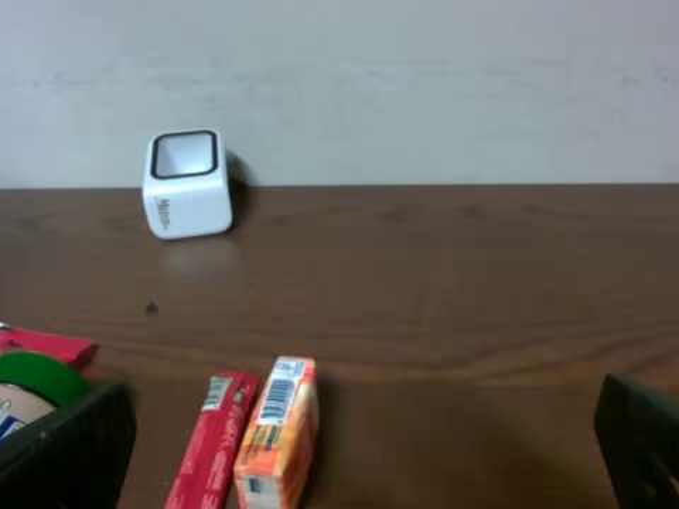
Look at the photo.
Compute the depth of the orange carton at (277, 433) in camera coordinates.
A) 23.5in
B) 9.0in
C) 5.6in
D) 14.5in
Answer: B) 9.0in
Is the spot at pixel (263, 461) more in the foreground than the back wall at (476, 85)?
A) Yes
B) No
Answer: A) Yes
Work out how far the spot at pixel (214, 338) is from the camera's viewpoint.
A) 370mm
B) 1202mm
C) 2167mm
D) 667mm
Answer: A) 370mm
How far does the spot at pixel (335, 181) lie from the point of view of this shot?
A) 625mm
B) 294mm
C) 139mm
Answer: A) 625mm
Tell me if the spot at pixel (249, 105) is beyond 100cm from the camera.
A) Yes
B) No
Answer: B) No
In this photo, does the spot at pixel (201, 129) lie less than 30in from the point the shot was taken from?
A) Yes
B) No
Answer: A) Yes
